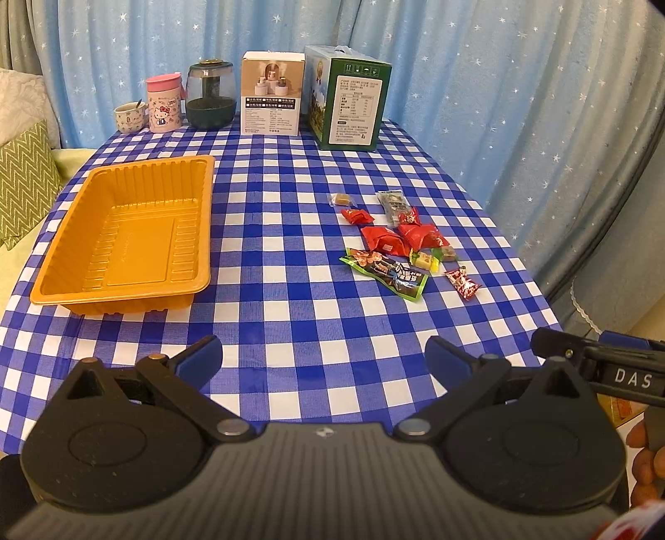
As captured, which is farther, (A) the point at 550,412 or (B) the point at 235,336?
(B) the point at 235,336

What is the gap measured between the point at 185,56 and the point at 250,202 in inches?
28.15

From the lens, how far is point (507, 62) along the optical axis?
2.272 ft

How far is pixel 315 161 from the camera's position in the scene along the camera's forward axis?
0.579 m

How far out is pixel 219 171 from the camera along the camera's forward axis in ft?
1.712

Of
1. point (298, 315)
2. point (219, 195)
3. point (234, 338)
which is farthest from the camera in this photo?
point (219, 195)

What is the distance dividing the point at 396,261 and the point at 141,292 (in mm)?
294

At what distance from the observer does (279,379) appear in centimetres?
28.3

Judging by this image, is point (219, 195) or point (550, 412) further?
point (219, 195)

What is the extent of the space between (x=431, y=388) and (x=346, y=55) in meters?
0.599

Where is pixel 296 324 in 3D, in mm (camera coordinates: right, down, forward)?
(-30, 67, 330)

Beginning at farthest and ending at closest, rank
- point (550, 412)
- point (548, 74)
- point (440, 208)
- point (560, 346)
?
point (548, 74), point (440, 208), point (560, 346), point (550, 412)

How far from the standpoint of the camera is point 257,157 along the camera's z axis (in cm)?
57.2

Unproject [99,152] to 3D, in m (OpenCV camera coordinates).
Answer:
(-0.523, -0.258, 0.550)

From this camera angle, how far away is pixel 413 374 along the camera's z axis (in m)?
0.301

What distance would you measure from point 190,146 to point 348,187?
1.163 ft

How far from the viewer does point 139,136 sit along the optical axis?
611mm

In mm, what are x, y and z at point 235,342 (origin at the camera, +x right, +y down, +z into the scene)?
(-92, 82, 304)

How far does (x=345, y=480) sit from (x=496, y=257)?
1.635 ft

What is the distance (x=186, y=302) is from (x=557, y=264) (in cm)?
144.0

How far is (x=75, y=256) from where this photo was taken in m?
0.306

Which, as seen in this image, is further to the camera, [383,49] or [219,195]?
[383,49]

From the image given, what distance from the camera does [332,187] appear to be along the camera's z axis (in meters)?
0.524
